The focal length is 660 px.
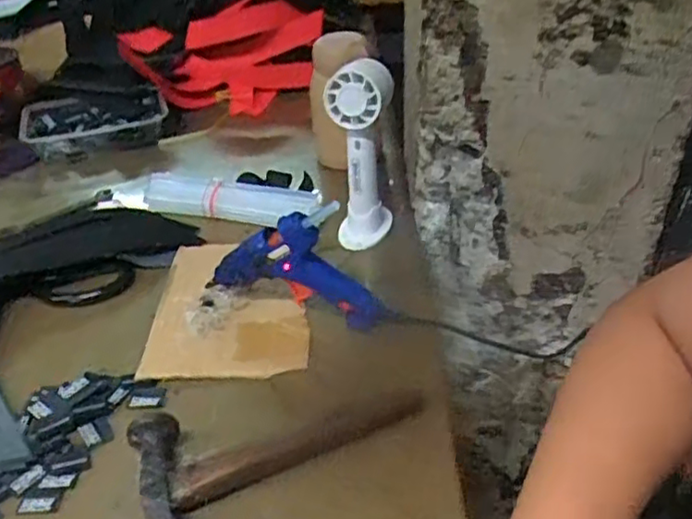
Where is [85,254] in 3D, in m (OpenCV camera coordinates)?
(-0.236, -0.005, 0.600)

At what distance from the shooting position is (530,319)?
0.642m

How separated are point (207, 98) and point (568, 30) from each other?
0.524 metres

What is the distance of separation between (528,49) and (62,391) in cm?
41.9

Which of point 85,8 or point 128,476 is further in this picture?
point 85,8

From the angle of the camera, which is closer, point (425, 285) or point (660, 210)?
point (660, 210)

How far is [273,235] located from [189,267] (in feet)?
0.434

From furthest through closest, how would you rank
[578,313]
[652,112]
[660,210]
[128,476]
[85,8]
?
1. [85,8]
2. [578,313]
3. [660,210]
4. [652,112]
5. [128,476]

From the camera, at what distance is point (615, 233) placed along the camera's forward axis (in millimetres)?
581

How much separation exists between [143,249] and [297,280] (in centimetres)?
19.0

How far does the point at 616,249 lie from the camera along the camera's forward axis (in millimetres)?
593

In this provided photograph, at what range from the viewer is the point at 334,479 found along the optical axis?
426 millimetres

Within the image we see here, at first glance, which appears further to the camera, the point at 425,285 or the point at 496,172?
the point at 425,285

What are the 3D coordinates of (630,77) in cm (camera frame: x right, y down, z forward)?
(21.0, -13.5, 48.9)

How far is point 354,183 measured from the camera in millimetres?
624

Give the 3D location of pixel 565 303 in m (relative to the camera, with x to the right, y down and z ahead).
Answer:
(0.209, 0.042, 0.630)

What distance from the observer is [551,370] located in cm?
68.1

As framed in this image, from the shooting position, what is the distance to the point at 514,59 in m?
0.485

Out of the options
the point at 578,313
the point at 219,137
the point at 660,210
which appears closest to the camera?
the point at 660,210

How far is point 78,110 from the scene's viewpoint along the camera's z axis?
0.861 m

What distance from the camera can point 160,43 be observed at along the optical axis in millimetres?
950

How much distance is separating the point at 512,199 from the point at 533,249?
0.194 ft

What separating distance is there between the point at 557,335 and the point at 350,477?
0.313 meters
